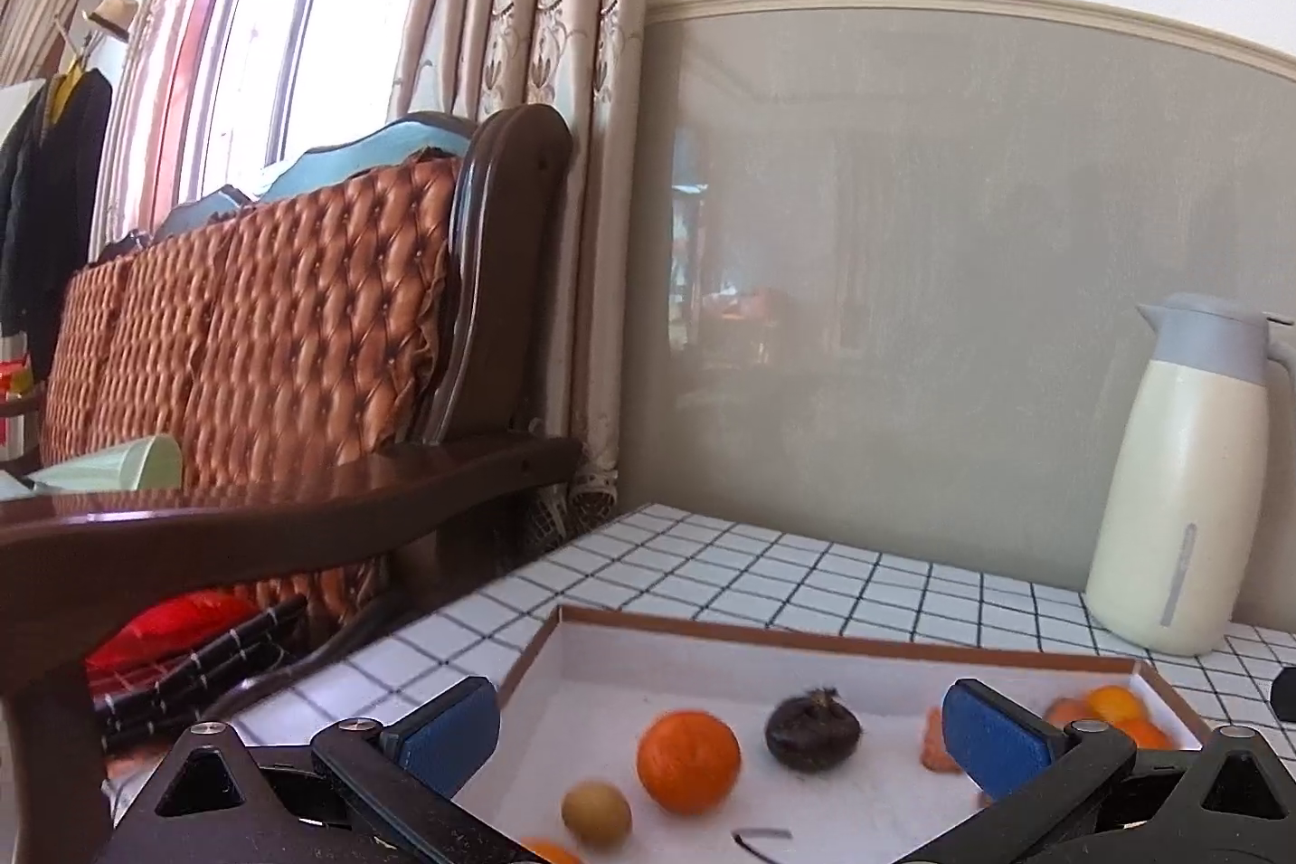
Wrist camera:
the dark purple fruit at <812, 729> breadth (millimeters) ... 40
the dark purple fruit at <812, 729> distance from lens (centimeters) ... 29.5
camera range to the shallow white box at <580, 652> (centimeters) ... 34.5
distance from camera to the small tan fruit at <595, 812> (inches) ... 9.4
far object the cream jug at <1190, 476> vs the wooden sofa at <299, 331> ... wooden sofa
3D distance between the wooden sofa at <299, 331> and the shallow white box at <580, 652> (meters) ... 0.532
